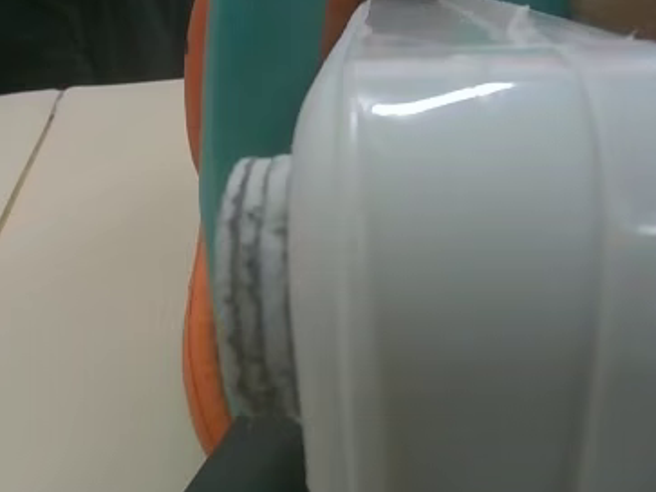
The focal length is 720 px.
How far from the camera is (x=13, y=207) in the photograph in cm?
44.5

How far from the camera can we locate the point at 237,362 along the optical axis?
0.063m

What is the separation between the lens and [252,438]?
7.0cm

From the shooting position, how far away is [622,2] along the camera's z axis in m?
0.141
